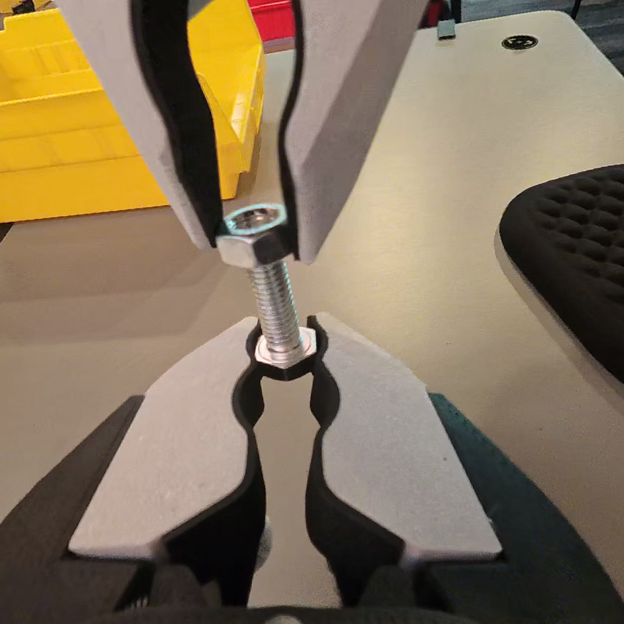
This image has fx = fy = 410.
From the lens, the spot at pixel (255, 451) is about 3.0 inches away.
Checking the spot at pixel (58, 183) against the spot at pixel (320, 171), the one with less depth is the spot at pixel (320, 171).
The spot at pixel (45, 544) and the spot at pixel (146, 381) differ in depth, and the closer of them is the spot at pixel (45, 544).
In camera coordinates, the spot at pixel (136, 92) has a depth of 2.8 inches.
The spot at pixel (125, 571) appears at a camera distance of 2.1 inches.
